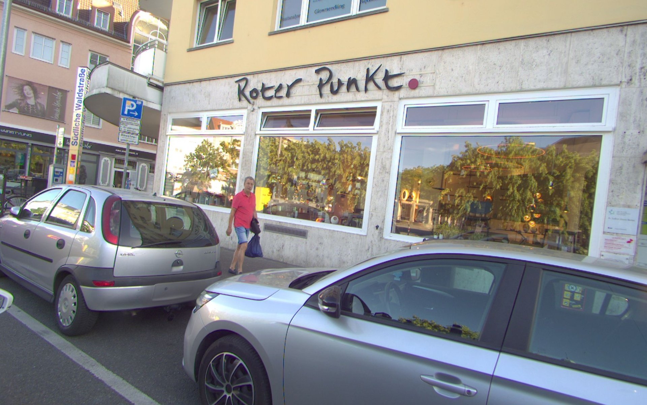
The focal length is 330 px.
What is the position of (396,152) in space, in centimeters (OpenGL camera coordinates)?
(137, 109, -640)

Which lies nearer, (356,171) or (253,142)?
(253,142)

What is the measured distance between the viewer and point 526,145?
616cm

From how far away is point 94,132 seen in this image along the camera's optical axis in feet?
77.2

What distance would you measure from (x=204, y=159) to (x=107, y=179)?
57.0 feet

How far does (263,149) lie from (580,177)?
25.4 feet

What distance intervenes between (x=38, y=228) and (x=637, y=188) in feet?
24.8

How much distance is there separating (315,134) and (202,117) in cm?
386

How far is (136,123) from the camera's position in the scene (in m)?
7.58

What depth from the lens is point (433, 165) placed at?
11.3m

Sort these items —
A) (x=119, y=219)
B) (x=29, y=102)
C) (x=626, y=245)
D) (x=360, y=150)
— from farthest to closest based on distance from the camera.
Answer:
(x=29, y=102) → (x=360, y=150) → (x=626, y=245) → (x=119, y=219)

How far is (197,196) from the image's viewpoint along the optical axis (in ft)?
31.7

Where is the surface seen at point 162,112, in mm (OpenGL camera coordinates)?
(-4945, 2907, -10156)

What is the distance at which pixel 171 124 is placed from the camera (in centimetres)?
1001

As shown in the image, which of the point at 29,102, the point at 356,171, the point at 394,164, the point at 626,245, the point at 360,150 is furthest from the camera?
the point at 29,102

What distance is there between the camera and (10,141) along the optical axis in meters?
21.1

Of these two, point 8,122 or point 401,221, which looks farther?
point 8,122

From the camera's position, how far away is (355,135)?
22.5 feet

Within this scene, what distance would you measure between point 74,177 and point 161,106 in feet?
28.1

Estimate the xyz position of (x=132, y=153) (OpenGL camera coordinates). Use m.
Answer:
(-14.43, 4.19, -25.01)

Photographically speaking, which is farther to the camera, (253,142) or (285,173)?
(285,173)

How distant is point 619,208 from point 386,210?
3421 millimetres

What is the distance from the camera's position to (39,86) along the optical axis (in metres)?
21.6
